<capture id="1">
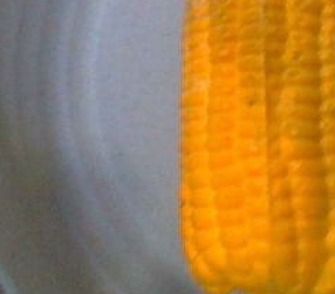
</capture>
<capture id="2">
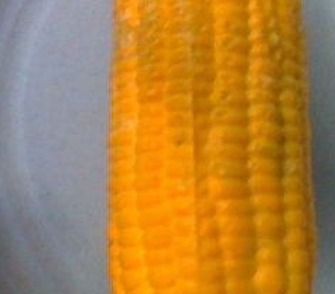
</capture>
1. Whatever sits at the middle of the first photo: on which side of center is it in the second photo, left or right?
left
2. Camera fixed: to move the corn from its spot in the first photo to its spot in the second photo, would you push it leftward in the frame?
yes
